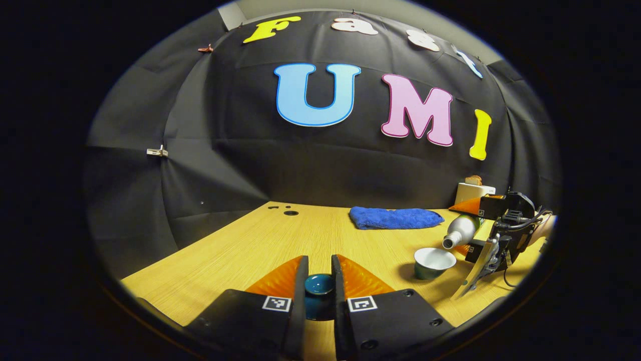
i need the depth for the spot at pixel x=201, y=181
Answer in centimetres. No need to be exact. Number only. 55
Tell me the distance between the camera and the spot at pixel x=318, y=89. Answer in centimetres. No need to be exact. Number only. 52
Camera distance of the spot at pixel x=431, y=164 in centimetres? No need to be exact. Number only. 58
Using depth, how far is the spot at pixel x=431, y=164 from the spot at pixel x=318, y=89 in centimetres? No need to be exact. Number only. 60
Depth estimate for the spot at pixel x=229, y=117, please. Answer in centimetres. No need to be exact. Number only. 55
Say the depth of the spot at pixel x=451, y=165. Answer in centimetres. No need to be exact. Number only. 57
